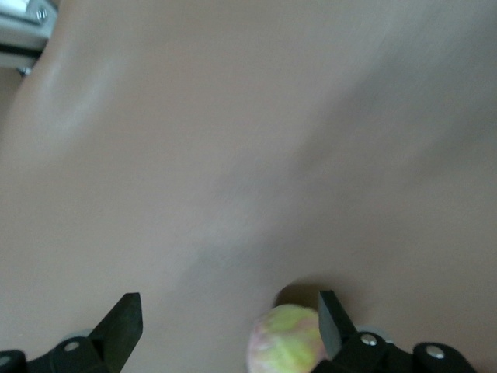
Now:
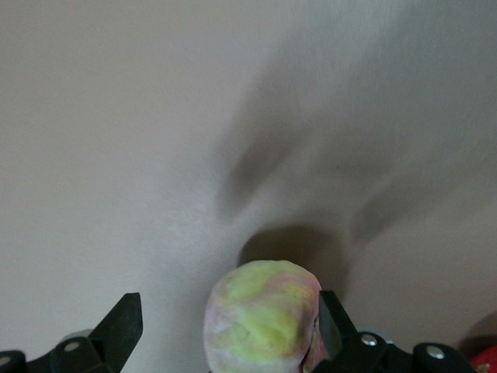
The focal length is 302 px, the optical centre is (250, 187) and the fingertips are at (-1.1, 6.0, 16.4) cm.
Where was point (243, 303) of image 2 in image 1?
[281, 334]
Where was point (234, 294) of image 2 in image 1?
[275, 326]
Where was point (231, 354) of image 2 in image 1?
[268, 366]
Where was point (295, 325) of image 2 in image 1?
[313, 354]
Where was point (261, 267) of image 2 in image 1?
[294, 311]
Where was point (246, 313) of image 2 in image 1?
[282, 341]
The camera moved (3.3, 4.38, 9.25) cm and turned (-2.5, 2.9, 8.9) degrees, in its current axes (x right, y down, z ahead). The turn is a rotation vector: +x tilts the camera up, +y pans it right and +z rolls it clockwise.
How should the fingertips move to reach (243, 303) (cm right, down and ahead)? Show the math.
Match in image 1: (281, 334)
Lens distortion: small
With the camera's turn undone = (281, 334) rotated by (2.5, -2.9, -8.9) degrees = (286, 312)
Parallax in x = 286 − 243 = 43 px
Pixels from centre = 286 − 250 = 36 px
Depth = (focal length × move right − pixels from centre × move ahead) ÷ parallax = (302 × 3.3 − 36 × 9.25) ÷ 43 = (996.6 − 333) ÷ 43 = 663.6 ÷ 43 = 15.4 cm
Right of the camera = (x − centre x) × depth ÷ focal length = (243 − 250) × 15.4 ÷ 302 = -0.4 cm
Down from the camera = (y − centre y) × depth ÷ focal length = (303 − 187) × 15.4 ÷ 302 = 5.9 cm
From the fingertips = (right, down, depth) − fingertips = (-0.4, 5.9, 15.4) − (-1.1, 6.0, 16.4) = (0.7, -0.1, -1.0) cm
Would the fingertips close on that exact spot? yes
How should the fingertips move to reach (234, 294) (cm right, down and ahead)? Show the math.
Match in image 1: (275, 326)
Lens distortion: small
With the camera's turn undone = (275, 326) rotated by (2.5, -2.9, -8.9) degrees = (279, 306)
Parallax in x = 279 − 234 = 45 px
Pixels from centre = 279 − 250 = 29 px
Depth = (focal length × move right − pixels from centre × move ahead) ÷ parallax = (302 × 3.3 − 29 × 9.25) ÷ 45 = (996.6 − 268.25) ÷ 45 = 728.35 ÷ 45 = 16.2 cm
Right of the camera = (x − centre x) × depth ÷ focal length = (234 − 250) × 16.2 ÷ 302 = -0.9 cm
Down from the camera = (y − centre y) × depth ÷ focal length = (294 − 187) × 16.2 ÷ 302 = 5.7 cm
From the fingertips = (right, down, depth) − fingertips = (-0.9, 5.7, 16.2) − (-1.1, 6.0, 16.4) = (0.2, -0.3, -0.2) cm
Would the fingertips close on that exact spot? yes
